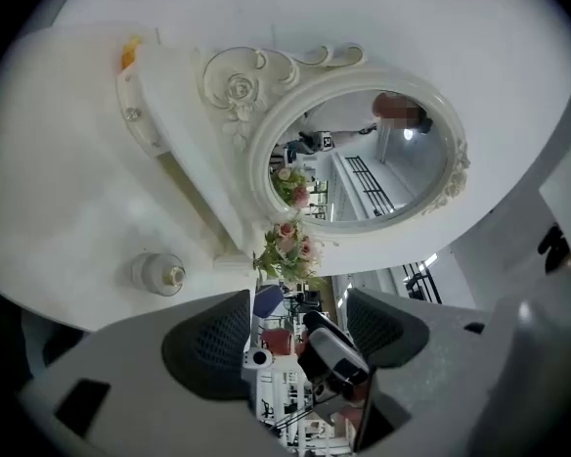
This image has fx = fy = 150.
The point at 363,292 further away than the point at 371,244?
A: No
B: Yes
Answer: A
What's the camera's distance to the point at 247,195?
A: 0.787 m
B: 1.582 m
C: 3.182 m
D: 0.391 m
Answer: D
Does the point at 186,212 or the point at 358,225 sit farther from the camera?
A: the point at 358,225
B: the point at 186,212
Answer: A
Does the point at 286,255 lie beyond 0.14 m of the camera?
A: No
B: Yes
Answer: B
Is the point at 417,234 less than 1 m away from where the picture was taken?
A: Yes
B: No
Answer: A
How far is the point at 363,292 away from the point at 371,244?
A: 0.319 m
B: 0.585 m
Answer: B
